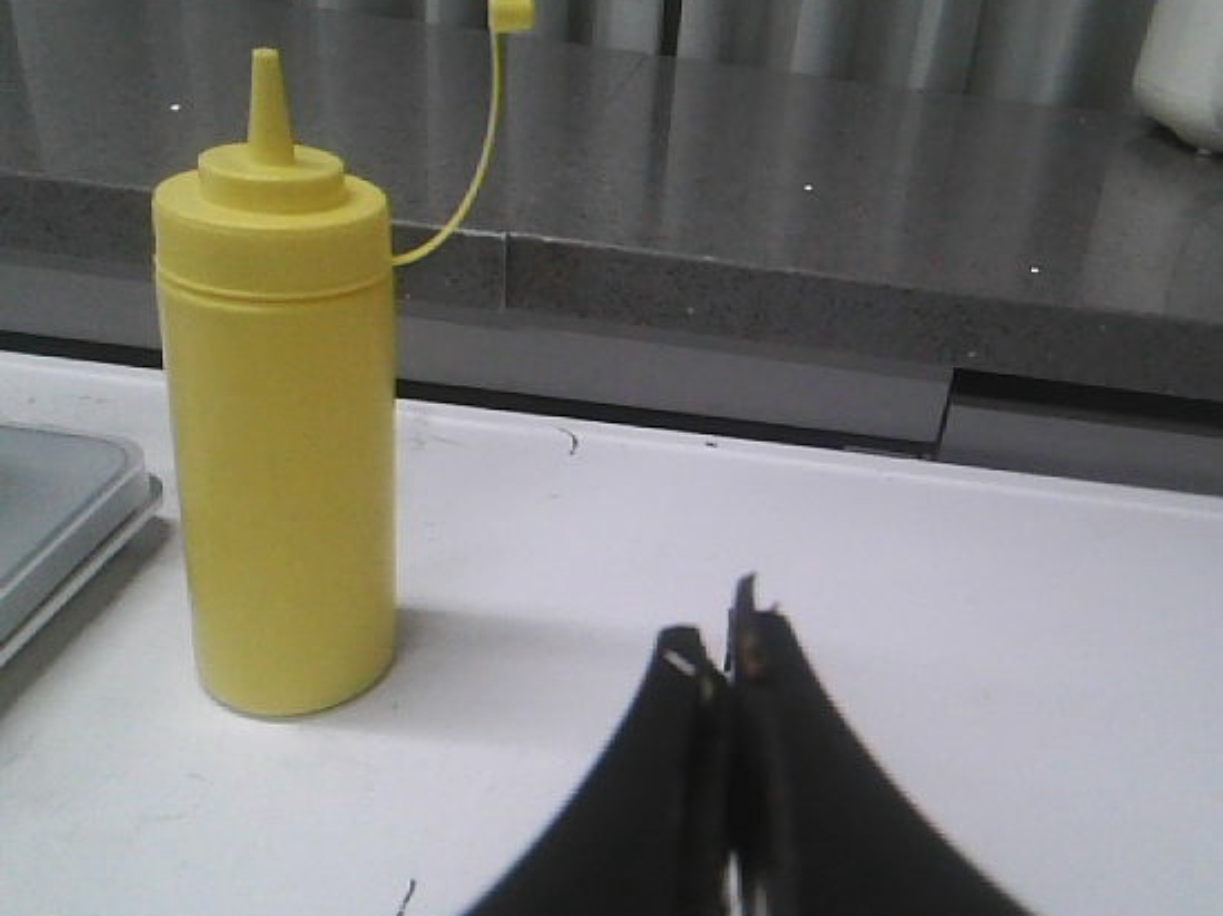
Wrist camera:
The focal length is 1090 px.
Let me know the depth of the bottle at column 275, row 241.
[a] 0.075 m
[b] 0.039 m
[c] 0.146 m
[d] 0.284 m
d
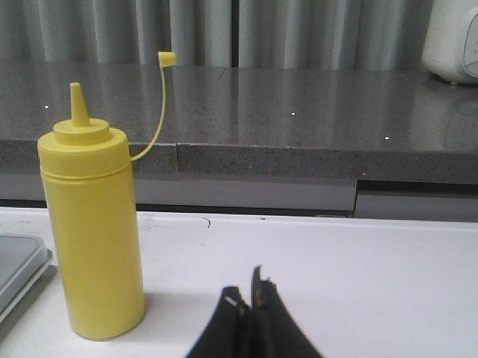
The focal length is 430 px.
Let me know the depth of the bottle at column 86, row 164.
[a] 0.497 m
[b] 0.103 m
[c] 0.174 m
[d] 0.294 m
d
